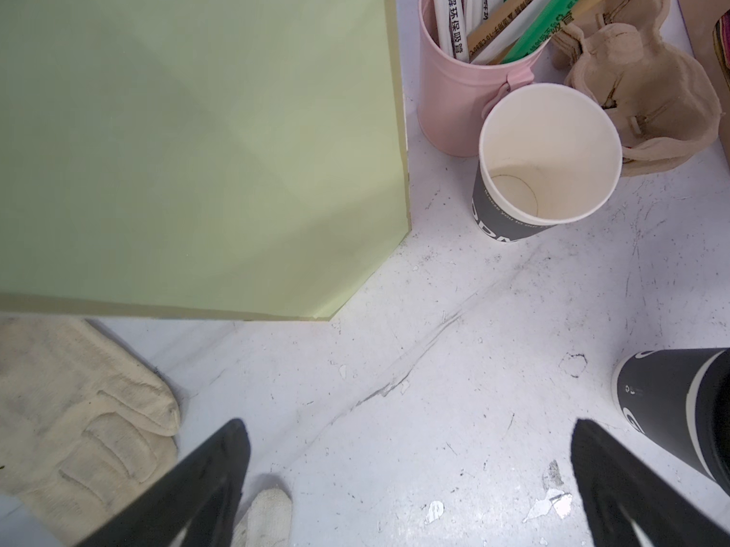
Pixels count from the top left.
To get the tool pointing straight at the pale green paper bag near <162, 147>, which way do I go and by how much, in cm? Round it. Reply in plain English. For a straight-on approach to the pale green paper bag near <162, 147>, shift the end effector 5 centimeters left and 8 centimeters up.
What's the depth of the pale green paper bag near <162, 147> in this frame, in cm? Round it. Reply in plain English. From the viewpoint of this photo, the pale green paper bag near <162, 147> is 7 centimeters away.
